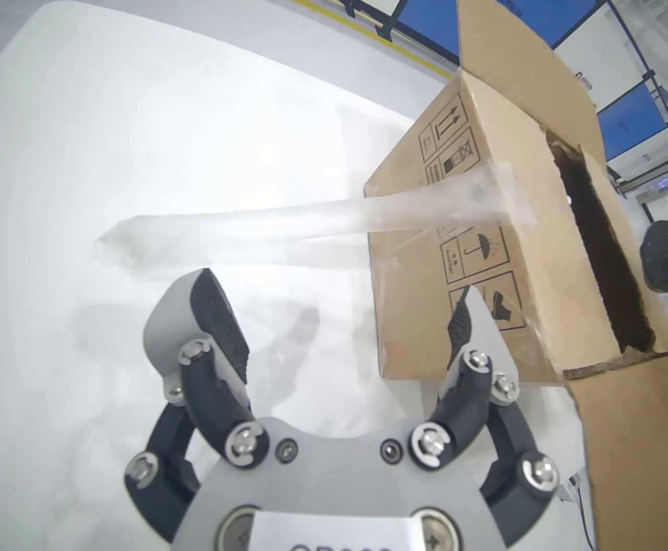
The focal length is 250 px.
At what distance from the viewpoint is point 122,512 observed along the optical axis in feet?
0.477

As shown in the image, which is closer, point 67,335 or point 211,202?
point 67,335

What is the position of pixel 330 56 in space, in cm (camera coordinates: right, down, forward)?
(-4.9, -131.9, 143.8)

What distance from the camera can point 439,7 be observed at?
5.517 feet

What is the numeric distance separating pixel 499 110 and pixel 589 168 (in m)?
0.171

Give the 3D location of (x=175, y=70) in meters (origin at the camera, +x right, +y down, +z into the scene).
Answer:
(-0.189, -0.236, 0.269)

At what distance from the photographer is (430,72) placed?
1.898 metres

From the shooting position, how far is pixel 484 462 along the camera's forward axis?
258 mm

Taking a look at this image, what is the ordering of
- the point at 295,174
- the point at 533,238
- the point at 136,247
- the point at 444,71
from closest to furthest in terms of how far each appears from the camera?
the point at 533,238 < the point at 136,247 < the point at 295,174 < the point at 444,71

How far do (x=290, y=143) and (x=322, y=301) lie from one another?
0.666ft

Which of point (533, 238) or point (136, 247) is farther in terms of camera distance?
point (136, 247)

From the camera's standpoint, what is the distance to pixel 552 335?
125 millimetres

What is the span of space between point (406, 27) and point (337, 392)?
103.11 inches

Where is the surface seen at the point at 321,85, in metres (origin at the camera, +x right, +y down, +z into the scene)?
(-0.026, -0.287, 0.365)

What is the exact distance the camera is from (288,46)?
131.7 cm

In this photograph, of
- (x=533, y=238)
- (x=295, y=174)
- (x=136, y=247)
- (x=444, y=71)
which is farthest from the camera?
(x=444, y=71)

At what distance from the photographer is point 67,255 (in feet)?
0.583

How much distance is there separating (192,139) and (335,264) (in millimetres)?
201

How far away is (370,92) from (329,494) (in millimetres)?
1852

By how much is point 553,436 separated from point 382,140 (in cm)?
51.1

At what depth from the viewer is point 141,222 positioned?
20.6 cm

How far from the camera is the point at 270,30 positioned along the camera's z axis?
1300mm

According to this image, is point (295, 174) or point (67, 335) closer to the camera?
point (67, 335)
